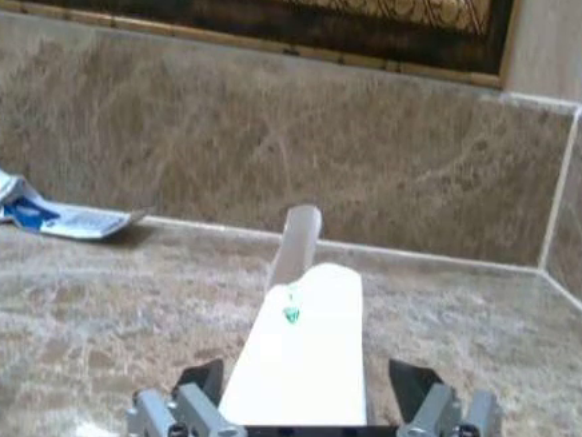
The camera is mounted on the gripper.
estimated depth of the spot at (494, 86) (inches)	15.8
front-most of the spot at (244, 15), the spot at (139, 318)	spot at (139, 318)
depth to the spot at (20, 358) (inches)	8.7
